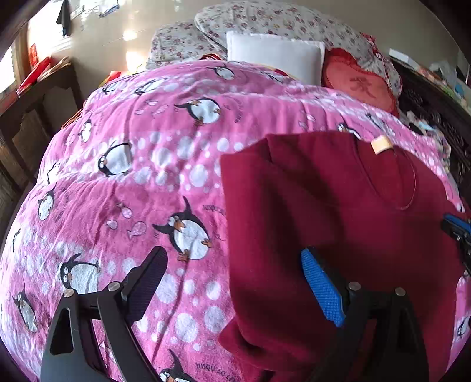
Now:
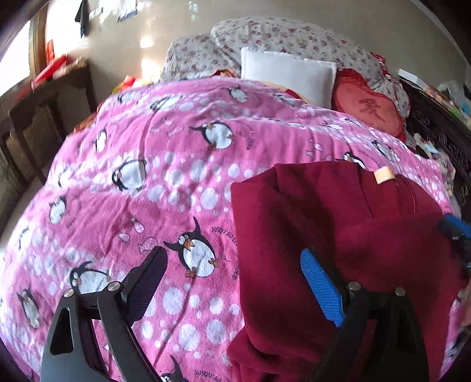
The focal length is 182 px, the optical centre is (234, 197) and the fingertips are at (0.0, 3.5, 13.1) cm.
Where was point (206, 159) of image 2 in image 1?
[193, 135]
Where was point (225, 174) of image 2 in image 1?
[214, 149]
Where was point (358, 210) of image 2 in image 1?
[357, 180]
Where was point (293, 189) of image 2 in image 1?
[287, 159]
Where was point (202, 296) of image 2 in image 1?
[198, 280]
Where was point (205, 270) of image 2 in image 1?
[198, 252]
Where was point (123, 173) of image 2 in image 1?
[108, 159]
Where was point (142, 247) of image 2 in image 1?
[131, 233]
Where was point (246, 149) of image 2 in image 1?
[234, 122]
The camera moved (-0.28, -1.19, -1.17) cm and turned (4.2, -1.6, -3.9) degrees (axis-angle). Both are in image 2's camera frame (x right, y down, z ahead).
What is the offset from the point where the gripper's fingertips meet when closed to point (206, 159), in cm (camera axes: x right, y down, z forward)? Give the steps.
Same point in image 1: (193, 135)
Lens distortion: too large to triangulate
Estimated depth: about 19.2 cm
Right of the camera = (x - centre x) * depth / focal length = (206 - 234) * 19.2 / 182 = -3.0 cm
Down from the camera = (y - centre y) * depth / focal length = (159 - 197) * 19.2 / 182 = -4.0 cm
Offset = (right, down, depth) - fingertips = (-3.0, -4.0, 19.2) - (0.0, 3.5, 13.1) = (-3.0, -7.5, 6.1) cm
Between the fingers? no
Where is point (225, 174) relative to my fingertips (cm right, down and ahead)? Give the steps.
Same point in image 1: (214, 149)
Lens distortion: too large to triangulate
Estimated depth: about 19.1 cm
Right of the camera = (x - centre x) * depth / focal length = (225 - 234) * 19.1 / 182 = -0.9 cm
Down from the camera = (y - centre y) * depth / focal length = (174 - 197) * 19.1 / 182 = -2.4 cm
Offset = (right, down, depth) - fingertips = (-0.9, -2.4, 19.1) - (0.0, 3.5, 13.1) = (-0.9, -5.9, 6.0) cm
Between the fingers? no
